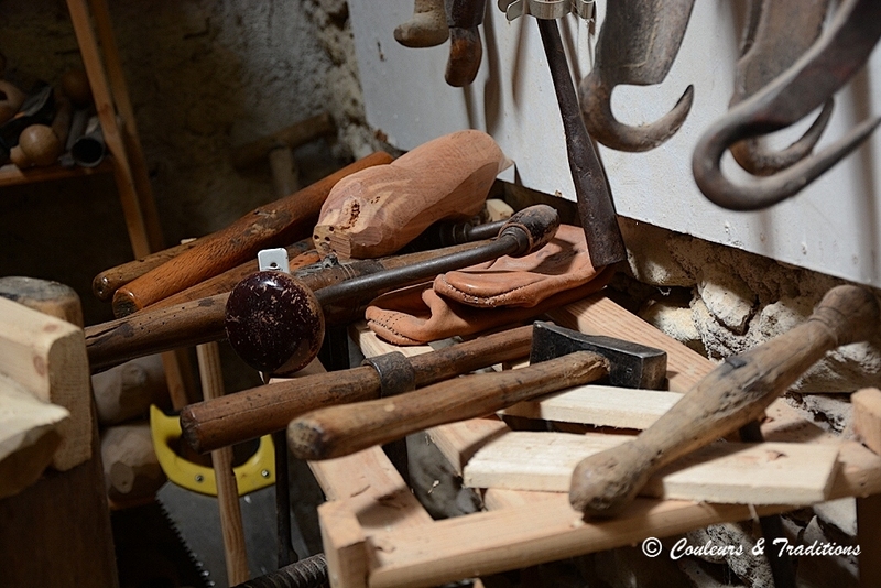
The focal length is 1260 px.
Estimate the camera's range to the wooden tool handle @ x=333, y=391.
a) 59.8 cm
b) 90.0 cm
b
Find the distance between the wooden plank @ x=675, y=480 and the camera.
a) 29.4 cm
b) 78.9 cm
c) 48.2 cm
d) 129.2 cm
b
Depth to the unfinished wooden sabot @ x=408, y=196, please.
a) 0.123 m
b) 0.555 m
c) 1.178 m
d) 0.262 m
c
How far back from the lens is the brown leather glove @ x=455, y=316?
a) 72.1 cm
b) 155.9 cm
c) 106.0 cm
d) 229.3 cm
c
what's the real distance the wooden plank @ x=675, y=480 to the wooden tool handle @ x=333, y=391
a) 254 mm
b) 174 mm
a
